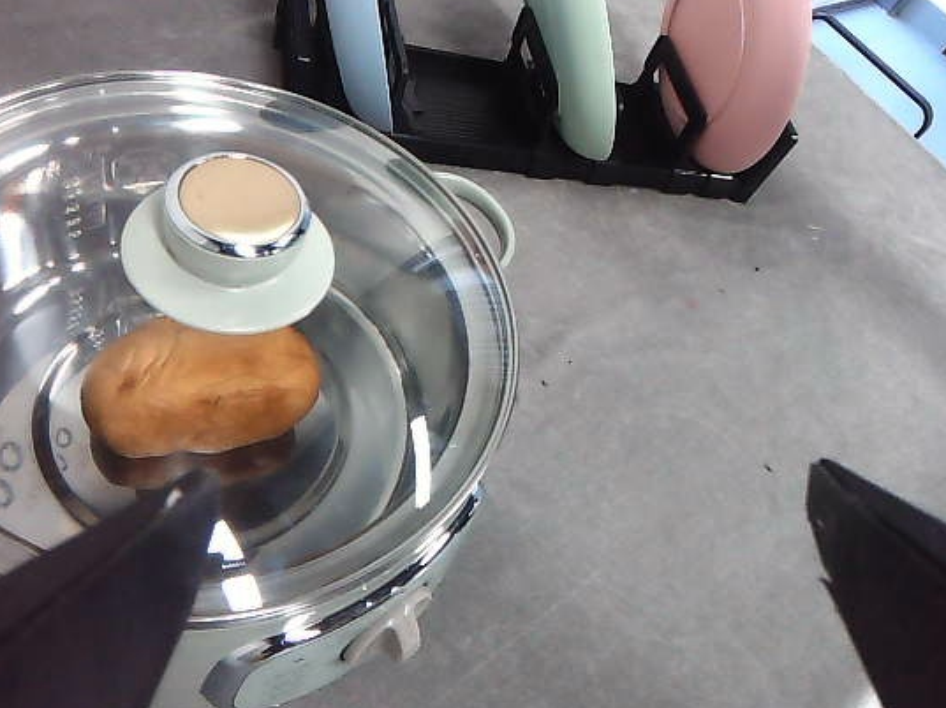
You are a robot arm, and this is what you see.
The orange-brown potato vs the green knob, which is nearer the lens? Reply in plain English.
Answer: Weighing the orange-brown potato against the green knob for camera distance, the nearer is the green knob.
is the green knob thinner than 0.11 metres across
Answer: Yep
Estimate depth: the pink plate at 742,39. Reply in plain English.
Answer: From where the picture was taken, the pink plate at 742,39 is about 0.569 metres away.
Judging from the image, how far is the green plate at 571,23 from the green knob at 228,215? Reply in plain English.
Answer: The direct distance between the green plate at 571,23 and the green knob works out to 0.313 metres.
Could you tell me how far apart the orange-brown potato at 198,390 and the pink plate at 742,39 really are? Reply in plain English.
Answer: Straight-line distance, the orange-brown potato to the pink plate at 742,39: 0.435 metres.
